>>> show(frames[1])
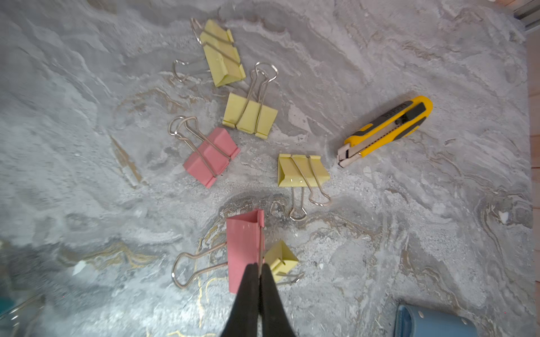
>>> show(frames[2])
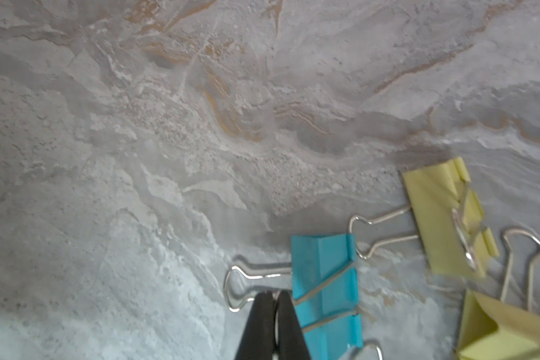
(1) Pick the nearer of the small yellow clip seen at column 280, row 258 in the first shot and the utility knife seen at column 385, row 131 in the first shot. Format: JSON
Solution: {"value": "small yellow clip"}
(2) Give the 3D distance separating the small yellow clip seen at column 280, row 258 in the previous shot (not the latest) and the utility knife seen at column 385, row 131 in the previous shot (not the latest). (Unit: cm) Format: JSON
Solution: {"value_cm": 19.1}
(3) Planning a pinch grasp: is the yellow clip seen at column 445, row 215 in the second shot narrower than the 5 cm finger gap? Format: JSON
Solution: {"value": true}
